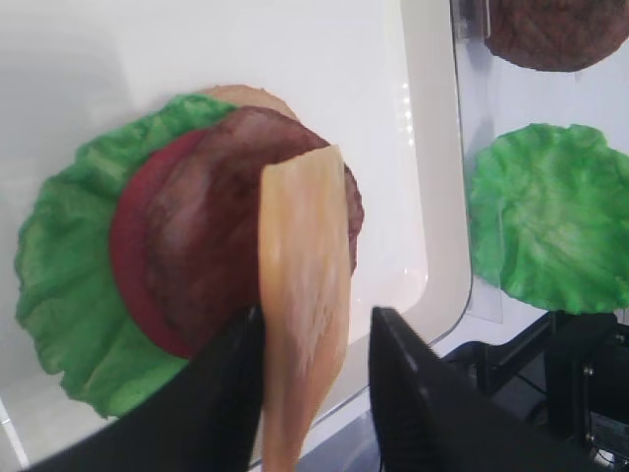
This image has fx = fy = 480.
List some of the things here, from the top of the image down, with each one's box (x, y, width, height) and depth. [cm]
1. white tray: [0, 0, 470, 461]; 24.6 cm
2. brown meat patty: [486, 0, 143, 72]; 25.3 cm
3. white tray: [433, 39, 196, 316]; 32.6 cm
4. green lettuce leaf: [16, 94, 219, 323]; 14.9 cm
5. brown meat patty: [145, 106, 219, 245]; 14.6 cm
6. green lettuce leaf: [469, 125, 160, 189]; 28.9 cm
7. red tomato slice: [109, 130, 95, 228]; 14.6 cm

